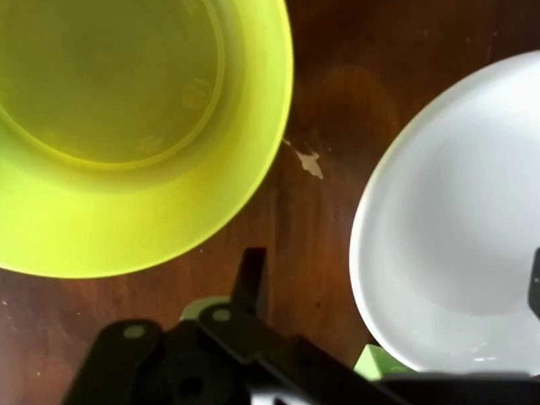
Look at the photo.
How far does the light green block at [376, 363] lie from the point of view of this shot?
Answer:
About 21.9 cm
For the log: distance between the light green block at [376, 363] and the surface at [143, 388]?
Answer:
About 15.0 cm
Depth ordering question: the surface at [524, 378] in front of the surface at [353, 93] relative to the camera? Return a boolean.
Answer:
True
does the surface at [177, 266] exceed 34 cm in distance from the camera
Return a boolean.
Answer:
False
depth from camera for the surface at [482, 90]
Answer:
About 15.7 cm
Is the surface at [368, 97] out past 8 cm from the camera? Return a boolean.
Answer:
True
